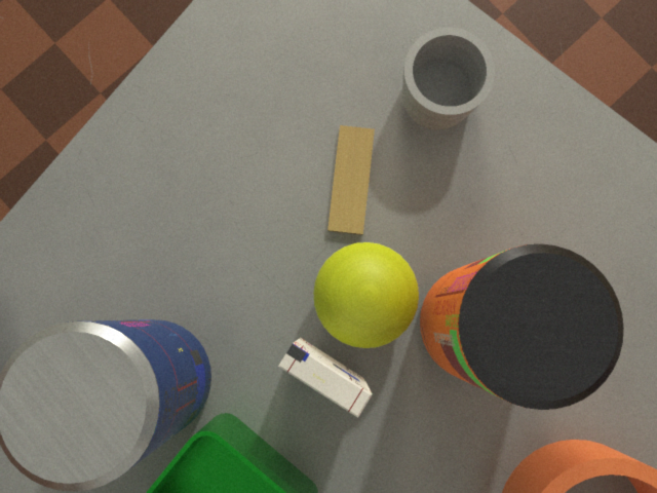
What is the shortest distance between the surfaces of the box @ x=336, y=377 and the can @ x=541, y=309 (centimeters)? 4cm
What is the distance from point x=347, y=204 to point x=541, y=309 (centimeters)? 15cm
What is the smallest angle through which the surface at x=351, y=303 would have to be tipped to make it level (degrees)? 22 deg
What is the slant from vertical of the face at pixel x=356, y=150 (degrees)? 90 deg
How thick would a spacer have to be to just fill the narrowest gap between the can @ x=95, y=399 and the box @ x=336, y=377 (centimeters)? 4cm
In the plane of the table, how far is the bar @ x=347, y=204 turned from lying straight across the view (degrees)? 83 deg
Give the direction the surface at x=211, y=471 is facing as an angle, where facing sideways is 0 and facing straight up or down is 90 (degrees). 90 deg
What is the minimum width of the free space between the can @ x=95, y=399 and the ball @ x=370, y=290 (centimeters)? 7cm
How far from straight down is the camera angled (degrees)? 6 deg
